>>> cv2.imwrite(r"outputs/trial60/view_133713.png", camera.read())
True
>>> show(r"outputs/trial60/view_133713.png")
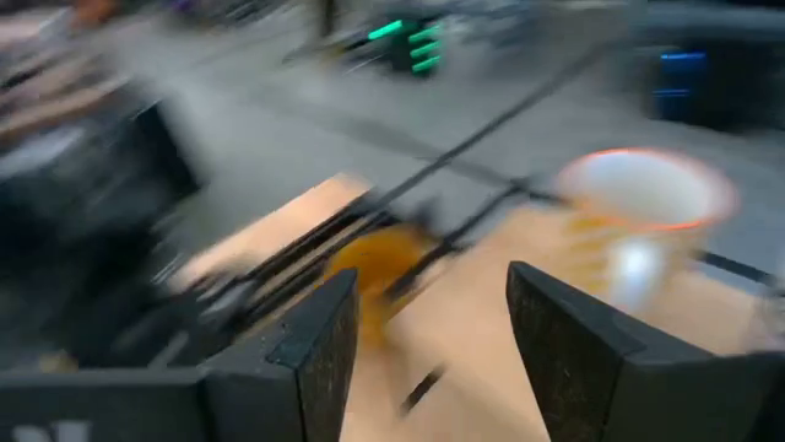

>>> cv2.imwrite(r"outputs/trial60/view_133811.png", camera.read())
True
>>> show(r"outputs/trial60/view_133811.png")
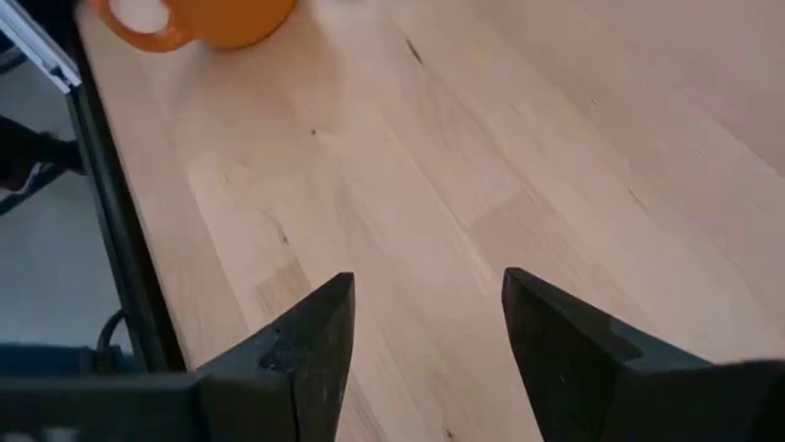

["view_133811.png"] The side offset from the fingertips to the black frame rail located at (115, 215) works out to 21.4 cm to the left.
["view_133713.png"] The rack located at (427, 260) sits 35.5 cm from the gripper's fingertips.
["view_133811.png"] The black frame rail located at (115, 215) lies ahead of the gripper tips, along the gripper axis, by 17.9 cm.
